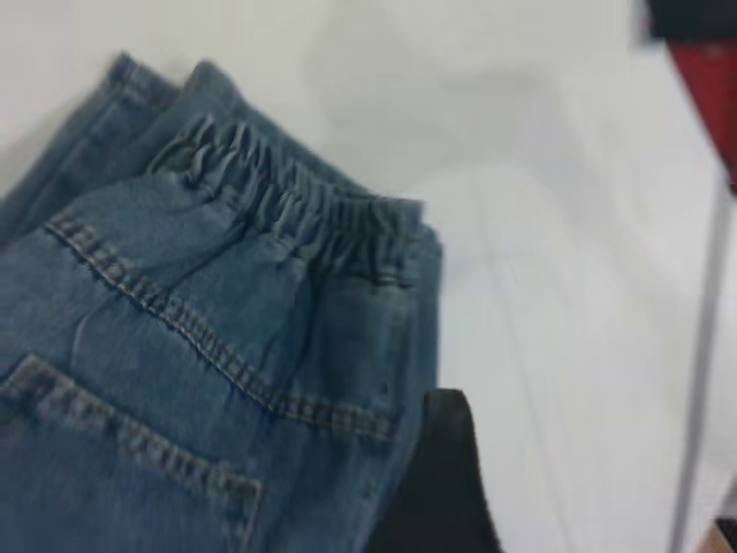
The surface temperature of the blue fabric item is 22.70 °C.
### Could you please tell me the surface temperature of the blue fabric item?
The surface temperature of the blue fabric item is 22.70 °C.

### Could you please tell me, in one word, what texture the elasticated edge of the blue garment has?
Gathered

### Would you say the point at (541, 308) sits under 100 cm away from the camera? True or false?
True.

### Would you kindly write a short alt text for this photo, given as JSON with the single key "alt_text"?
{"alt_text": "A blue denim garment with a stretchy gathered edge lying on a white surface, with blurry dark and red parts at the side."}

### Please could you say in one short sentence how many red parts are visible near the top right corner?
There is one red part near the top right corner.

